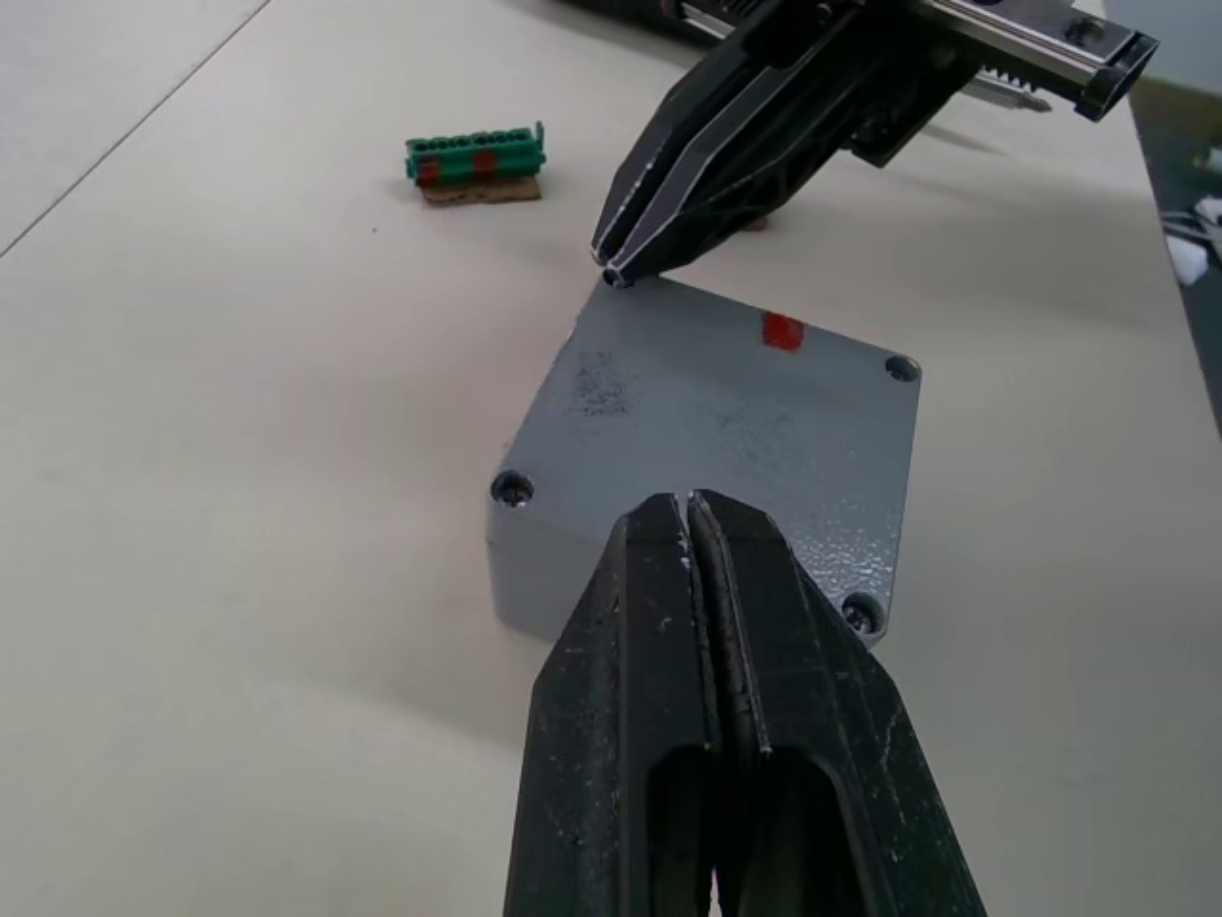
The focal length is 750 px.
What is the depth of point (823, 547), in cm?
13.3
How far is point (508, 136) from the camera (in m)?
0.248
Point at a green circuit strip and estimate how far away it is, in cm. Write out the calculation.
Pixel: (474, 161)
Endpoints: (408, 166), (544, 147)
Size in pixels = √((544 − 408)² + (166 − 147)²) = 137 px
Real size ≈ 4.5 cm
Distance = focal length × real size / size in pixels = 750 × 4.5 / 137 = 24.6 cm
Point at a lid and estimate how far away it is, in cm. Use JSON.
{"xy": [747, 411], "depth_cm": 14.7}
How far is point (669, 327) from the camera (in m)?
0.155
